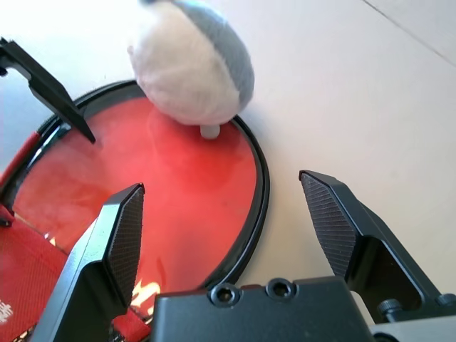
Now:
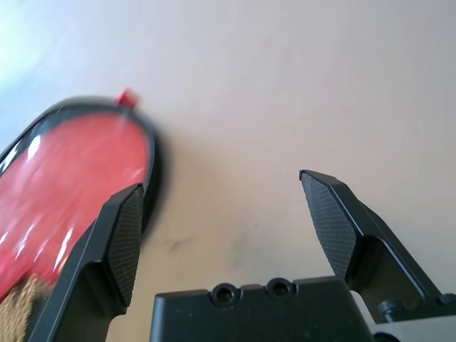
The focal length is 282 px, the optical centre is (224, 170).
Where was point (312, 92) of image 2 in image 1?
[445, 187]
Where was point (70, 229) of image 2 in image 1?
hidden
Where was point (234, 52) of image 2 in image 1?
[368, 96]
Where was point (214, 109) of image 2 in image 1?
[332, 158]
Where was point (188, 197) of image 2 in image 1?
[281, 259]
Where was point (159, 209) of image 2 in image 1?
[244, 260]
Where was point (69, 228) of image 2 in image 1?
hidden
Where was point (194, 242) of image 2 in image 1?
hidden
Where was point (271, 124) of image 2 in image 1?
[393, 206]
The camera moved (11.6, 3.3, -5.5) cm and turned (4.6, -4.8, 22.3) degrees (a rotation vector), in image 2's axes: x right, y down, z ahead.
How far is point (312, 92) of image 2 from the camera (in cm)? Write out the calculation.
Same point in image 1: (445, 187)
Lens distortion: small
Without the rotation = (445, 187) rotated by (-4.6, 4.8, -22.3) degrees = (478, 115)
Shift in x = 478 - 312 = 166 px
Pixels from centre = 478 - 224 = 254 px
Depth = (focal length * move right - pixels from centre * move ahead) / shift = (282 * 11.6 - 254 * (-5.5)) / 166 = (3271.2 - (-1397)) / 166 = 4668.2 / 166 = 28.1 cm
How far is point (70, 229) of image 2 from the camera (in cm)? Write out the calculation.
Same point in image 1: hidden, so can't triangulate
Depth ~ 25.1 cm
